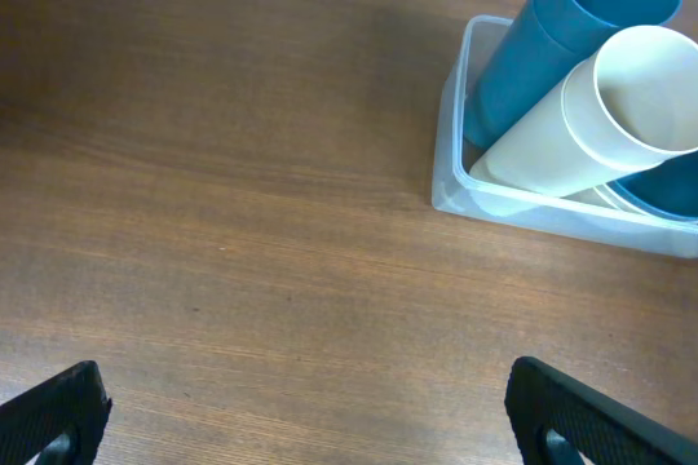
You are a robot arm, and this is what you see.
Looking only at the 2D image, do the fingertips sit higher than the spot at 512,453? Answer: yes
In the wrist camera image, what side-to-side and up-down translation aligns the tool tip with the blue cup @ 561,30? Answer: right by 0.181m / up by 0.072m
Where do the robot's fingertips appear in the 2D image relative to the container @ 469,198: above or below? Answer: below
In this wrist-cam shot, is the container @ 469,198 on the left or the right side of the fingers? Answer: right
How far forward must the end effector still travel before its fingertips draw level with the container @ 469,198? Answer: ~0.297m
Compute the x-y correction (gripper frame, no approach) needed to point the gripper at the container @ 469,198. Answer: right by 0.149m / down by 0.071m
